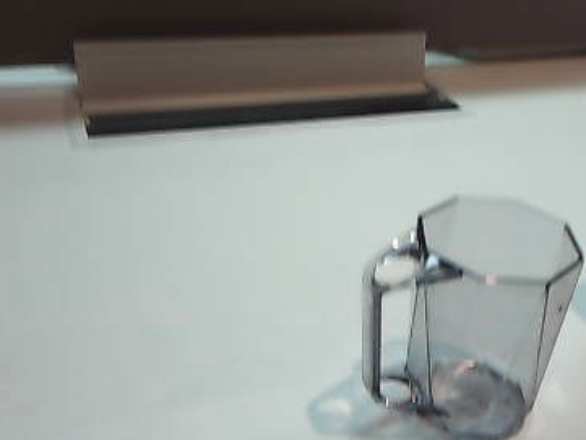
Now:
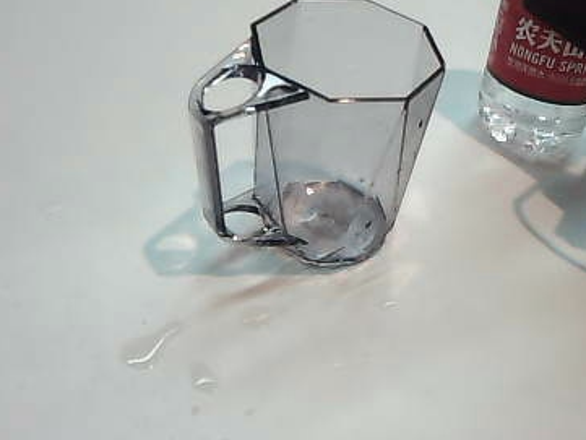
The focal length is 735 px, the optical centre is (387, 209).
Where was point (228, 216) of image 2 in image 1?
[382, 384]
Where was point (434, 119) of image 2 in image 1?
[574, 316]
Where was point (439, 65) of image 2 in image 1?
[577, 257]
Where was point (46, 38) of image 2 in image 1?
[245, 228]
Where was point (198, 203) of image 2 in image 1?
[358, 369]
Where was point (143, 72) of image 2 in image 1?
[319, 259]
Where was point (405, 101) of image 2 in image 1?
[545, 286]
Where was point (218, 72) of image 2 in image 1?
[388, 251]
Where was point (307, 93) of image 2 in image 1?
[461, 273]
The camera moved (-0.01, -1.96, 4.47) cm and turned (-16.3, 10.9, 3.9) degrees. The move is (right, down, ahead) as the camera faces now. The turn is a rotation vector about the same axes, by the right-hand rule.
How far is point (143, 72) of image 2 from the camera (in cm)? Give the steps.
Same point in image 1: (319, 259)
Lens distortion: small
Without the rotation = (319, 259) rotated by (16.3, -10.9, -3.9) degrees = (166, 55)
Shift in x = 166 - 143 = 23 px
Pixels from centre = 166 - 387 = -221 px
Depth = (focal length * move right - pixels from centre * move ahead) / shift = (735 * (-0.01) - (-221) * 4.47) / 23 = (-7.35 - (-987.87)) / 23 = 980.52 / 23 = 42.6 cm
